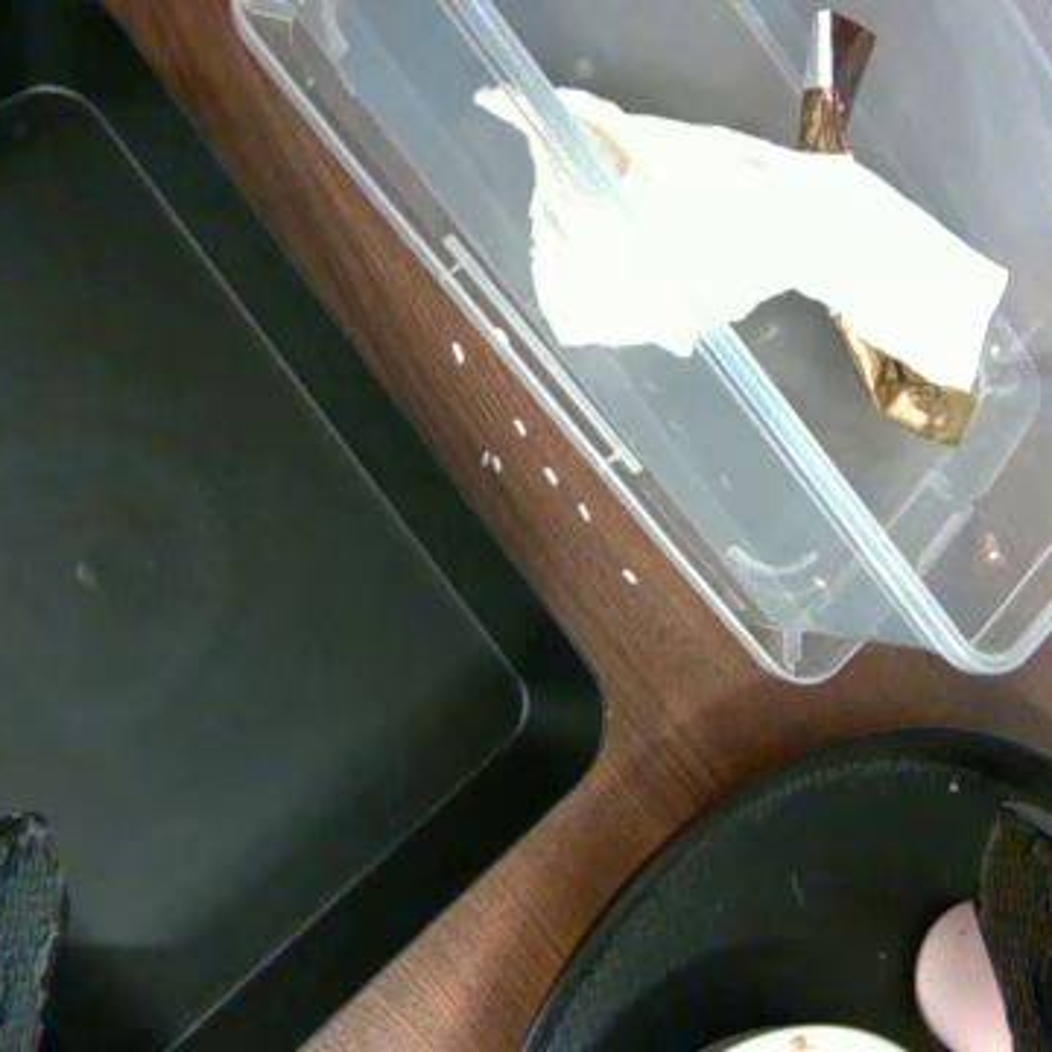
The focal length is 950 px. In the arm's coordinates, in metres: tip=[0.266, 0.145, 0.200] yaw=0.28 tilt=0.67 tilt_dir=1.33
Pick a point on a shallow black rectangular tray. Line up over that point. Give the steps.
Shallow black rectangular tray: at (48, 556)
Where the gripper would land: (271, 707)
Offset right in the image ≈ -0.065 m
Offset up in the image ≈ 0.044 m
Image right, in the arm's axes = (cos(yaw), sin(yaw)) = (cos(0.28), sin(0.28)) = (0.961, 0.276)
Image up, in the arm's axes = (-sin(yaw), cos(yaw)) = (-0.276, 0.961)
Move = offset right × image right + offset up × image up = -0.065 × (0.961, 0.276) + 0.044 × (-0.276, 0.961) = (-0.075, 0.024) m
Goal = tip + move = (0.266, 0.145) + (-0.075, 0.024) = (0.191, 0.169) m
Length of the move = √((-0.075)² + 0.024²) = 0.079 m
Lined up already (within 0.02 m)? 0.079 ≥ 0.02, so no
